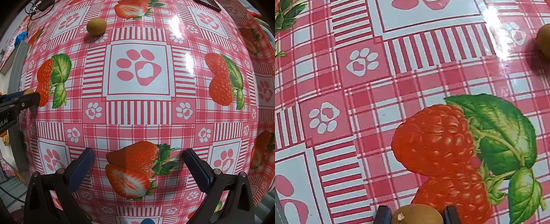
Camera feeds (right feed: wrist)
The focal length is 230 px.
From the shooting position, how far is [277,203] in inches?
4.63

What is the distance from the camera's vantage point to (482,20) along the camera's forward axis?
14.1cm

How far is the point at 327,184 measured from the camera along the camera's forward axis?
4.84 inches

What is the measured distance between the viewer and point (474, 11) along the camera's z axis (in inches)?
5.60

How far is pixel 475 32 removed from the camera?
0.14m

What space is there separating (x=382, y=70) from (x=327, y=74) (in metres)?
0.03

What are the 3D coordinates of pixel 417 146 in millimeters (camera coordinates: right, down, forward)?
(3, 19, 127)

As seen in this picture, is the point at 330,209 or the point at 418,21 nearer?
the point at 330,209

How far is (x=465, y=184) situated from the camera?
0.402ft

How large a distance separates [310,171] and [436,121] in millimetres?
80

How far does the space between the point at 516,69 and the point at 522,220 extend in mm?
94

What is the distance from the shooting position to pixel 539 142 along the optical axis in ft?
0.41

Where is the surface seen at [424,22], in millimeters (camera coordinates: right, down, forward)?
(7, -57, 141)

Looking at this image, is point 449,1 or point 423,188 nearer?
point 423,188

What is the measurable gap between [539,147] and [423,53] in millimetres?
91

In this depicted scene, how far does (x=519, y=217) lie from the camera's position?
0.12 metres

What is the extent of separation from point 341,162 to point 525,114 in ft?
0.37

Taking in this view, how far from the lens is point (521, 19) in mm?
142

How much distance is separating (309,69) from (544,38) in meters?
0.15

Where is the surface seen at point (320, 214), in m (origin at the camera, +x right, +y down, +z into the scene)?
(-0.055, 0.059, 0.120)

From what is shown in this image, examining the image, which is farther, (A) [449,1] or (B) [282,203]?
(A) [449,1]
